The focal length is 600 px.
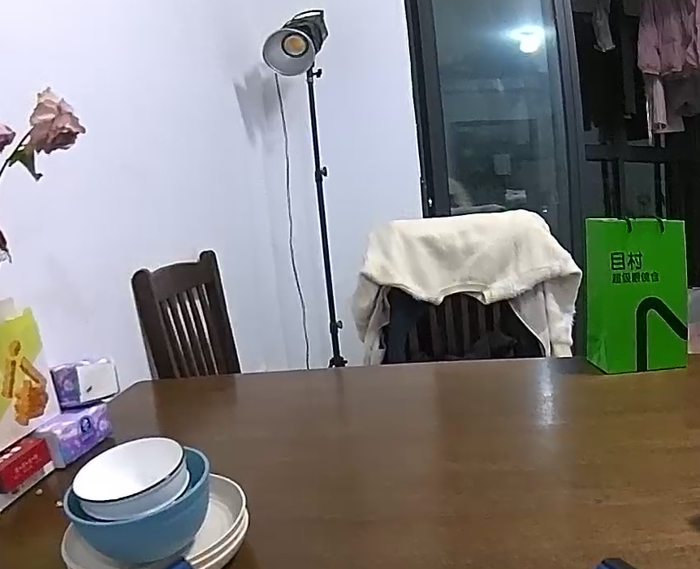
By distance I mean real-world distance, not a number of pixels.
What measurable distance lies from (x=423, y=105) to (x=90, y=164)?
1538mm

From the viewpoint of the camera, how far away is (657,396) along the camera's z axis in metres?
0.830

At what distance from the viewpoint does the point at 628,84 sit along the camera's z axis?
3318 millimetres

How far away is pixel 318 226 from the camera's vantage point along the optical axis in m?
2.322

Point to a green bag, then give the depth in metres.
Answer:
[637, 298], 0.968 metres

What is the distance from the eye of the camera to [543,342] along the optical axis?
179.3 cm

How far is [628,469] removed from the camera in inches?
23.86

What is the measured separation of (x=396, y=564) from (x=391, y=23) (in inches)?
89.35

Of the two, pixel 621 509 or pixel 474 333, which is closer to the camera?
pixel 621 509

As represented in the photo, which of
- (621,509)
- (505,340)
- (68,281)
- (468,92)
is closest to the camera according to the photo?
(621,509)

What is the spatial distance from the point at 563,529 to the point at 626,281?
589mm

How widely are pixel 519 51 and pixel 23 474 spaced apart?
7.829 ft

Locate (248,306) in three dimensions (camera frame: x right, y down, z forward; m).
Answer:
(-0.359, 0.071, 2.113)

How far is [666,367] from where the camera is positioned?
3.187ft

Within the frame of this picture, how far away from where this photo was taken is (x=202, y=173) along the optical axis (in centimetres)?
183.2

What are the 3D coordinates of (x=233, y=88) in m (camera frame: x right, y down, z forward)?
(-0.430, -0.738, 2.122)

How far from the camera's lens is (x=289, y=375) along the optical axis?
1.143 meters

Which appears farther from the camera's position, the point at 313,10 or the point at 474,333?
the point at 313,10
